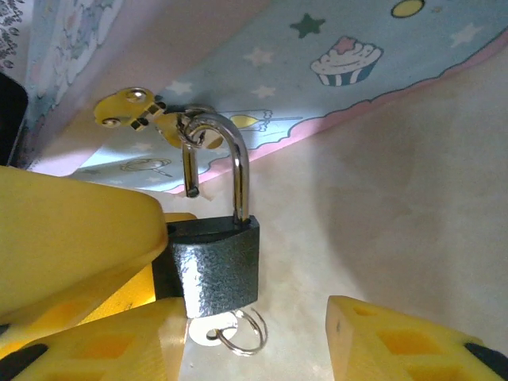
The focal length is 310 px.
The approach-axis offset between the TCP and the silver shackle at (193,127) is 2.3 cm.
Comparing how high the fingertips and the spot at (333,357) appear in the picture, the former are higher.
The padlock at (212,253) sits 2.3 cm from the gripper's fingertips.
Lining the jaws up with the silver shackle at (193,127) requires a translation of 1.8 cm to the left and 5.0 cm up.
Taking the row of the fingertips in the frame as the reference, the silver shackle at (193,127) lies above it.
